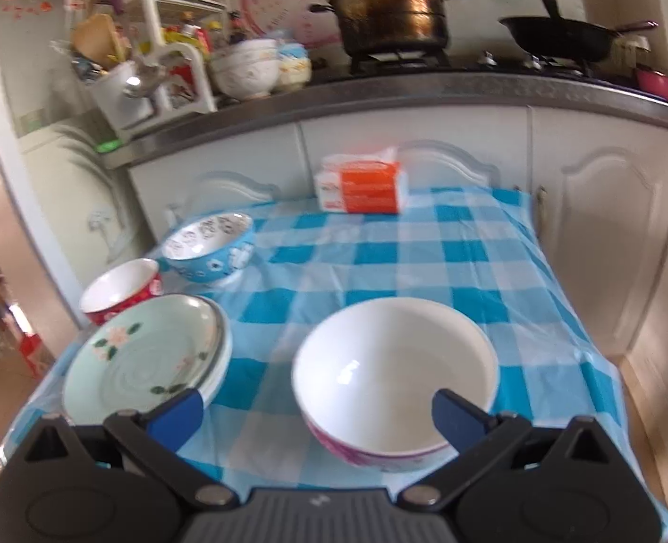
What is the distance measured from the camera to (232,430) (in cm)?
24.0

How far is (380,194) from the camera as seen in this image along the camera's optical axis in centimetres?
50.6

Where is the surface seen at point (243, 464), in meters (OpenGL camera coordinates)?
(-0.063, -0.134, -0.214)

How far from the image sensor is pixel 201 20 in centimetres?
72.7

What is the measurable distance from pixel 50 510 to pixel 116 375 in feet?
0.958

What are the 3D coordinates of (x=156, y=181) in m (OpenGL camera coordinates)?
(-0.370, 0.199, -0.663)

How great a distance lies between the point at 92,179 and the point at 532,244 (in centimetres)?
86.7

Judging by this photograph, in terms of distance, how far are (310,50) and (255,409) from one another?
102.9 centimetres

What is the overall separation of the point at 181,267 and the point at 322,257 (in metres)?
0.171

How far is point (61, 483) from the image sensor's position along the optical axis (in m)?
0.043

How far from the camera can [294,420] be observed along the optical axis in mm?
242

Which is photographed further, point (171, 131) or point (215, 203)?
point (215, 203)

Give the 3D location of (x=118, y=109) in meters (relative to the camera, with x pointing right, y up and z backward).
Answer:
(-0.403, 0.323, -0.533)

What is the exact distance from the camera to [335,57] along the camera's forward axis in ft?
3.041

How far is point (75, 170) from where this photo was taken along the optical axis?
0.596 m

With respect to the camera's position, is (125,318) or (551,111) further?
(551,111)

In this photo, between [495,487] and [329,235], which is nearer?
[495,487]

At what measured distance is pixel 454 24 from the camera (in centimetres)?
81.4

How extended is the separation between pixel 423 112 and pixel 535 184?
0.243m

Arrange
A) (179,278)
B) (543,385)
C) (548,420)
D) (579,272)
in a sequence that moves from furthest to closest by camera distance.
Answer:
(579,272) > (179,278) > (543,385) > (548,420)

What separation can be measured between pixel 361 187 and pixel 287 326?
0.263 meters

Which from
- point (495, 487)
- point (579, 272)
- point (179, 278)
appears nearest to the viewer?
point (495, 487)

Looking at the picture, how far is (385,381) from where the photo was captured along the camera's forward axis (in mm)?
229
